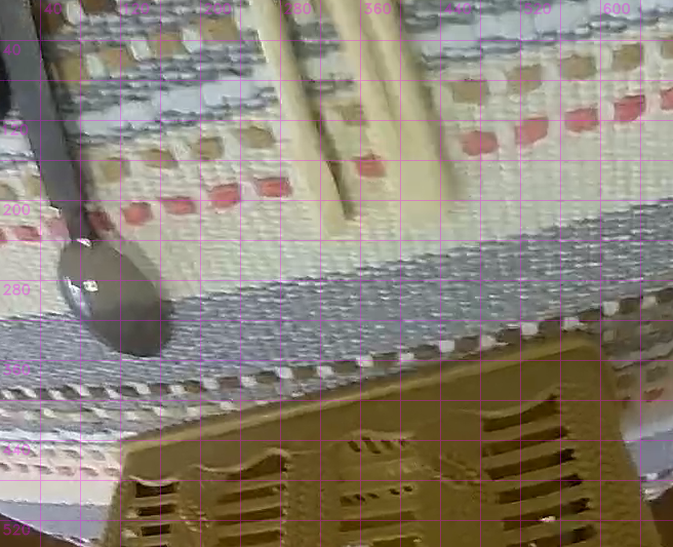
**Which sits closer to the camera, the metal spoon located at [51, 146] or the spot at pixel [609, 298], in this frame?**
metal spoon located at [51, 146]

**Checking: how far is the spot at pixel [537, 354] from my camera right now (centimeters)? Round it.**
19

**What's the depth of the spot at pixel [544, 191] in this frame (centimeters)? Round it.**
16

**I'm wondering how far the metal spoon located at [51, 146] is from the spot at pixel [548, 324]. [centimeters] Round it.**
15

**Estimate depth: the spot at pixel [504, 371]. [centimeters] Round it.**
19

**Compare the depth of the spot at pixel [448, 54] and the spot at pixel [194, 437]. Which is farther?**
spot at pixel [194, 437]

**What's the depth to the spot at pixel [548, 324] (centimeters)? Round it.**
19

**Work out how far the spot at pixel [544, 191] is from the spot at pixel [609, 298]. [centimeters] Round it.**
5

